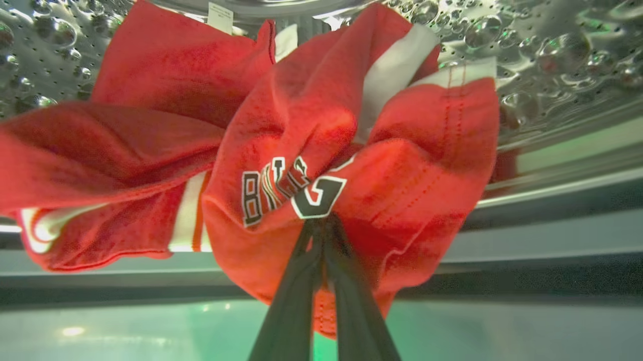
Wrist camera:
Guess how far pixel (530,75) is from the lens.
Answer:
~19.3 cm.
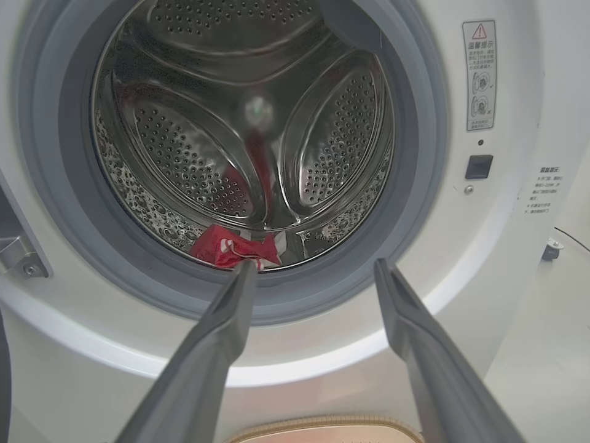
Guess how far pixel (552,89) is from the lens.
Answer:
~21.1 cm.
